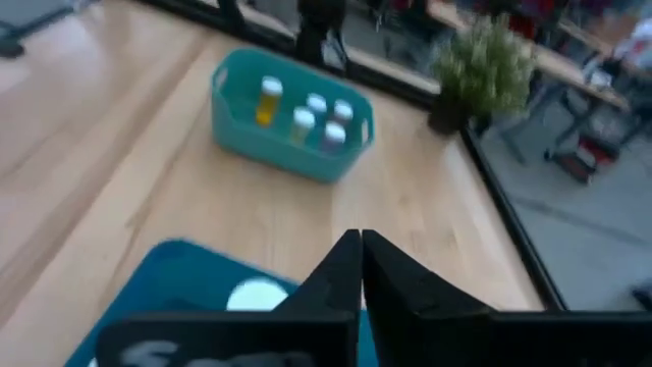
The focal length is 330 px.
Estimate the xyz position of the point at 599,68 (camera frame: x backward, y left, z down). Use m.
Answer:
(-2.616, -2.183, -0.933)

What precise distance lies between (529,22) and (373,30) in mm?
1853

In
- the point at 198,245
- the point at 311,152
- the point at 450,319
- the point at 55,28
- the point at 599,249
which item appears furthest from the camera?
the point at 599,249

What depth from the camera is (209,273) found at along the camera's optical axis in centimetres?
24.4

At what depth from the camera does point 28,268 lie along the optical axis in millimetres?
243

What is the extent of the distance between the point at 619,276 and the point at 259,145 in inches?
111.80

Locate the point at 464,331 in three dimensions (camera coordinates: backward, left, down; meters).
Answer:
(-0.041, -0.017, 0.018)

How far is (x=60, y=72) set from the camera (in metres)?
0.394

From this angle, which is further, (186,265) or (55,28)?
(55,28)

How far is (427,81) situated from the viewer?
2.757 feet

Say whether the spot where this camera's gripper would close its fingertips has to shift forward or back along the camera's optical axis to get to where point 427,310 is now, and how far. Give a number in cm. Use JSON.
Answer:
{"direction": "back", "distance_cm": 5.2}

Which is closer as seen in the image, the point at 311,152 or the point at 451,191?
the point at 311,152

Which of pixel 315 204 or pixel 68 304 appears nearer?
pixel 68 304

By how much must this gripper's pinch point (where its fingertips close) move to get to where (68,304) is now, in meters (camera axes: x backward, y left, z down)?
(-0.128, 0.199, 0.068)

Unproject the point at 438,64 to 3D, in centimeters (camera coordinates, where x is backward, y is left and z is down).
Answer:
(-58.5, -19.8, -21.5)

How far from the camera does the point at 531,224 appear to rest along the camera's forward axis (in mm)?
2264

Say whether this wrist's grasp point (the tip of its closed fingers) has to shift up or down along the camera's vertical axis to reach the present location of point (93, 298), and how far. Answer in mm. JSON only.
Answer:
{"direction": "down", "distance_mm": 67}

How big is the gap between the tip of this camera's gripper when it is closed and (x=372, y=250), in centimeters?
2.1

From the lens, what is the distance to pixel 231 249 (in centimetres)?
31.8

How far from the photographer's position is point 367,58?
81.4 centimetres

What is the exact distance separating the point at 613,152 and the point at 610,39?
1053 mm

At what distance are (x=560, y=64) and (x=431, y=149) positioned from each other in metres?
2.760

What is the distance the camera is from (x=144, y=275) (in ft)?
0.695

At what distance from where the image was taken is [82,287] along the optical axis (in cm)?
24.7

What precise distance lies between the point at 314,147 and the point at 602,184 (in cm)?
401.6

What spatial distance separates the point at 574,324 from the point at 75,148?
16.14 inches

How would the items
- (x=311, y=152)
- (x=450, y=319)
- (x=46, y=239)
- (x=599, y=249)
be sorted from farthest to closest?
1. (x=599, y=249)
2. (x=311, y=152)
3. (x=46, y=239)
4. (x=450, y=319)
